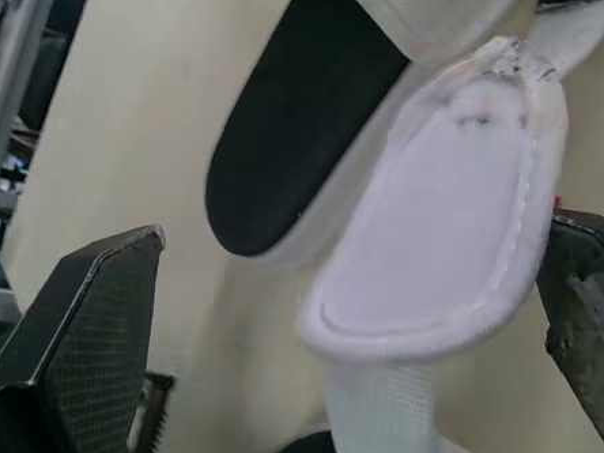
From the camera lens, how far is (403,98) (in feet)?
0.595

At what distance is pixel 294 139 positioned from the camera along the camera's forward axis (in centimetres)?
20.7

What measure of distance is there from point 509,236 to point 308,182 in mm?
122

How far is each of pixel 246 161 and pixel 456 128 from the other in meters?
0.134

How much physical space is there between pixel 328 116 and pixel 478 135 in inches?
3.98

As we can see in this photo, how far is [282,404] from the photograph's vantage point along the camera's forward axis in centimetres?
21.1

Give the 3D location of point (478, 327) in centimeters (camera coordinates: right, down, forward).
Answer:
(2.5, 1.4, 7.5)

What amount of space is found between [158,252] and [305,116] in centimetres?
11.6

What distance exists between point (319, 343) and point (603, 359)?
44 millimetres

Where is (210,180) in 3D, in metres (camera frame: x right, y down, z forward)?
(-0.042, -0.022, 0.247)

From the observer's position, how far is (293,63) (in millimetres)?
218

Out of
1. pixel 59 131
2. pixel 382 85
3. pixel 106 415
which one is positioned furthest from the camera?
pixel 59 131

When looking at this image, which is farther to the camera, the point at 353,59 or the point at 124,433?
the point at 353,59

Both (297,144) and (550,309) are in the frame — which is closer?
(550,309)

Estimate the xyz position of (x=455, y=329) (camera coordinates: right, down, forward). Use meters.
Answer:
(0.022, 0.015, 0.076)

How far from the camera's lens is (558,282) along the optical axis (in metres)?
0.085

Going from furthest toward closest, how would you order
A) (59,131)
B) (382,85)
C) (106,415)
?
(59,131) → (382,85) → (106,415)

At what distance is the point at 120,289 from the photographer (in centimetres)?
8.1

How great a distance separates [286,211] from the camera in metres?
0.202

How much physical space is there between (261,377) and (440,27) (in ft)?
0.495

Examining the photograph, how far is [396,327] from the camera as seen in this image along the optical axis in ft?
0.275

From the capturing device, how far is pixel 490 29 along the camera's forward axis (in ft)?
0.563
